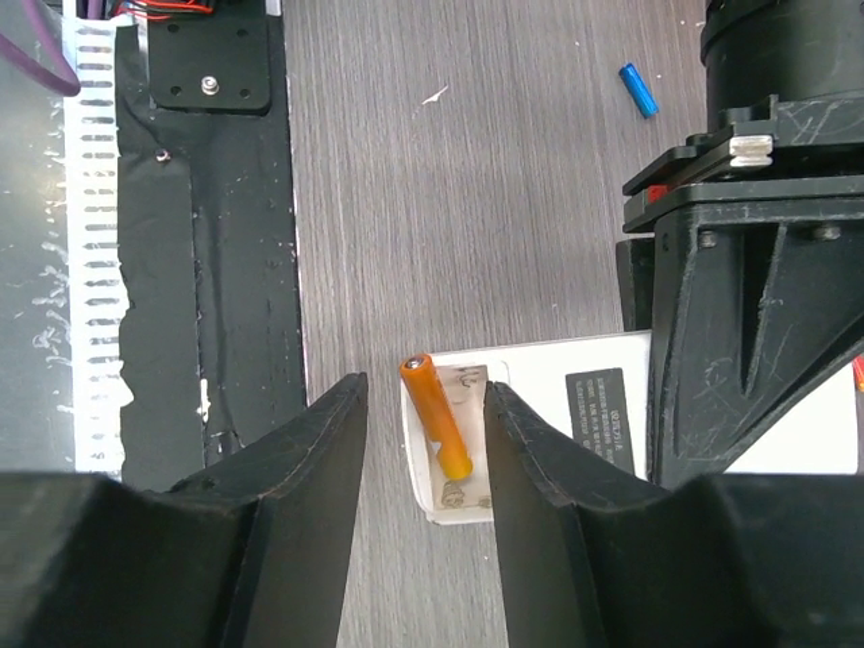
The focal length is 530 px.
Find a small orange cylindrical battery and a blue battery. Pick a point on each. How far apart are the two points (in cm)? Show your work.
Small orange cylindrical battery: at (419, 371), depth ≈ 15.6 cm
Blue battery: at (640, 93), depth ≈ 39.9 cm
Difference across the image ≈ 24.8 cm
Depth difference = 39.9 − 15.6 = 24.3 cm
Total distance = √(difference across the image² + depth difference²) = √(24.8² + 24.3²) = 34.7 cm
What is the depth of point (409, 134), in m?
0.36
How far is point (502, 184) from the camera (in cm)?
37.3
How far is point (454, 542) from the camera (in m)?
0.34
